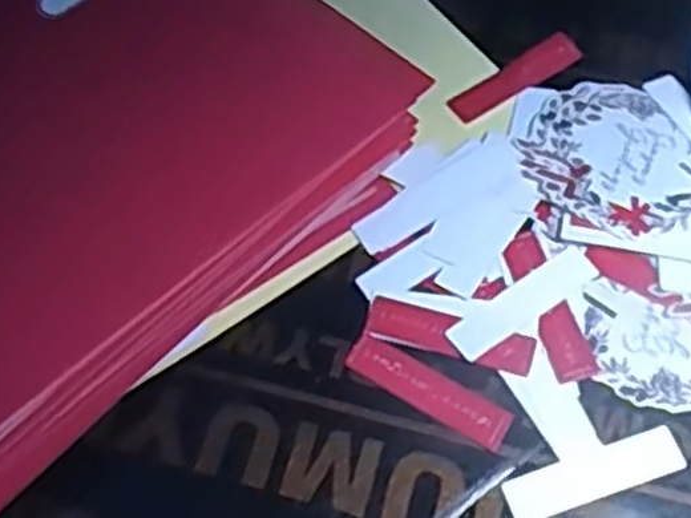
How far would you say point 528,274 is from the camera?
0.34 metres

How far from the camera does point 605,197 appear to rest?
34.5 centimetres

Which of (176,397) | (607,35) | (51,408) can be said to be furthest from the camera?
(607,35)

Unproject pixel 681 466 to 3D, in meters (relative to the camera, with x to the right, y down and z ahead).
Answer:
(0.111, 0.069, 0.306)

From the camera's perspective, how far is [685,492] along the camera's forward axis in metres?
0.30

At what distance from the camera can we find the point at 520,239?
344 millimetres

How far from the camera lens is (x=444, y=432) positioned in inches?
12.36

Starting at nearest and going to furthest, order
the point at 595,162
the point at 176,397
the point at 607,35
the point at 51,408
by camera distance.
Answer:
the point at 51,408 < the point at 176,397 < the point at 595,162 < the point at 607,35

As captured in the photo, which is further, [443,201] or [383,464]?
[443,201]

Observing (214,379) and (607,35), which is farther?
(607,35)

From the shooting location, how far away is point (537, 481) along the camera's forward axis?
30.5 centimetres

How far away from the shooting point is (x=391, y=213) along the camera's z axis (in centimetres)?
35.3

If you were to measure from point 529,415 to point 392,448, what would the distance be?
48 millimetres

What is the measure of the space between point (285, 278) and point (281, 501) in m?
0.08

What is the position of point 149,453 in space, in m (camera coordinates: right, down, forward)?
(-0.066, 0.066, 0.310)

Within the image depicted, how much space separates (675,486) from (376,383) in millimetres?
104

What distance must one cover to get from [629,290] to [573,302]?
0.02m

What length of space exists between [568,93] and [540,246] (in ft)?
0.24

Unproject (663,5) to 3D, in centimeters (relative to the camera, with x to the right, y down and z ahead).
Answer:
(13.7, -10.9, 40.0)

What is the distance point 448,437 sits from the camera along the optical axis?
31.3 centimetres

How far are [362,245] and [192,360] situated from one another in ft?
0.25

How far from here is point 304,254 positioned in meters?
0.35
